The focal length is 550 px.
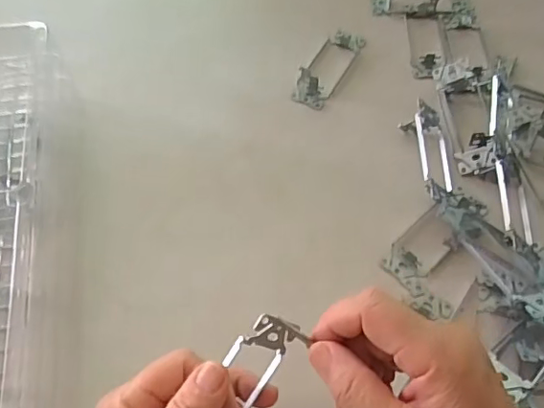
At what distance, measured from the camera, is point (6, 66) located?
46.4 centimetres

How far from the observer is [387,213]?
0.452 metres

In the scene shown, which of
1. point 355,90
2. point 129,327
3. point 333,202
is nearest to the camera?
point 129,327

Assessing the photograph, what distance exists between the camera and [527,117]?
48.0 cm

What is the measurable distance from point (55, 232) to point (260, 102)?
216mm

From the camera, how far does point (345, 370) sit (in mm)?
288

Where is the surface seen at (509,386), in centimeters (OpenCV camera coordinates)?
(15.5, 12.0, 36.0)

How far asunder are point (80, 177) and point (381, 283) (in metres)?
0.261

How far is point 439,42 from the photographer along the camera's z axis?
1.833 ft

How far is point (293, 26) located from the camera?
573 mm

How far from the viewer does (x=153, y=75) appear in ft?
1.742

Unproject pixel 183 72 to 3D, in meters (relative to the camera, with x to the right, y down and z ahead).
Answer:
(-0.086, -0.128, 0.535)

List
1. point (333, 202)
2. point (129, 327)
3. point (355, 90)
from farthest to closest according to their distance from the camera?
point (355, 90), point (333, 202), point (129, 327)

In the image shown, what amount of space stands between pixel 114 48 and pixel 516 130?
0.391 meters

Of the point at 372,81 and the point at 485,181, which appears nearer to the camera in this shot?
the point at 485,181

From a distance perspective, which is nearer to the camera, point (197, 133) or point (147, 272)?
point (147, 272)

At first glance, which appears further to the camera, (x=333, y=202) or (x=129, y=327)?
(x=333, y=202)

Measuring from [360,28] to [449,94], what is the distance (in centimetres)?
12.0

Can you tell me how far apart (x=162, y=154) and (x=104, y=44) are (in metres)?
0.155

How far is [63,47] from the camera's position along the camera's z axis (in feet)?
1.778

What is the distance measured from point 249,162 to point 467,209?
187mm

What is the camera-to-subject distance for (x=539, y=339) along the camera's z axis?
0.386m

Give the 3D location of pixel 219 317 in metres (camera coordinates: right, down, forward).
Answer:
(-0.041, 0.088, 0.426)
